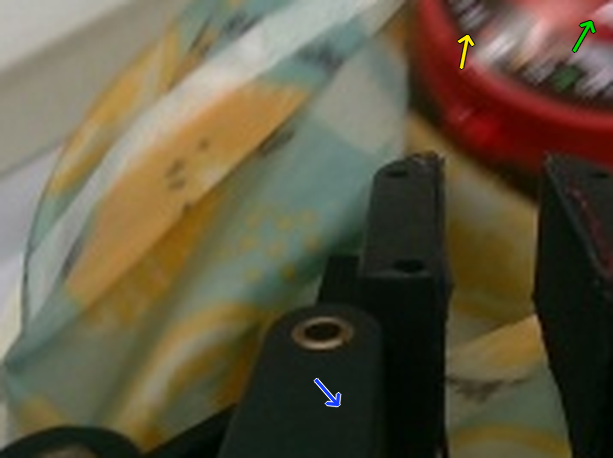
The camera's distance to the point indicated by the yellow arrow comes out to 122 mm.
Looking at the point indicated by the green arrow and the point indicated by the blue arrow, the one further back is the point indicated by the green arrow.
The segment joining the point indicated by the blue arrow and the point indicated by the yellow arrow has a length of 80 mm.
